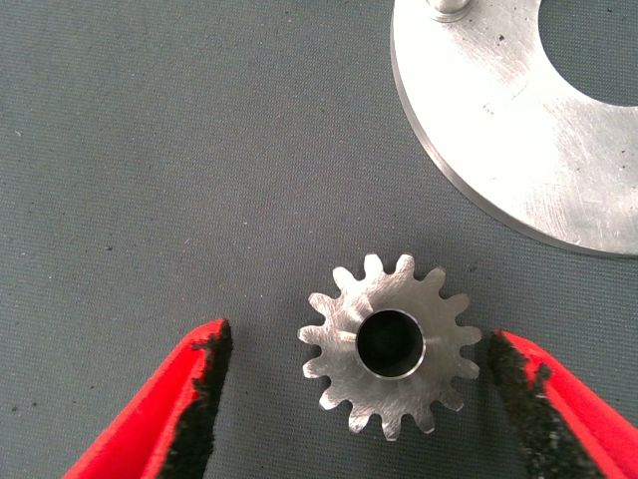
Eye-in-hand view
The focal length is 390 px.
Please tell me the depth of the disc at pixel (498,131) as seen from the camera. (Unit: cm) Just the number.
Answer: 10.9
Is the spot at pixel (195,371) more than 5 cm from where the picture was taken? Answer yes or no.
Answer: yes
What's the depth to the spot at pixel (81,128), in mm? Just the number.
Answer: 119
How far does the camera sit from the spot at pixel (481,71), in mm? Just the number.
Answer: 111
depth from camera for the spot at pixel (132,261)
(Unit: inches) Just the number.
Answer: 4.4
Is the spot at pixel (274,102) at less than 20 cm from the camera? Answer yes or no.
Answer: yes
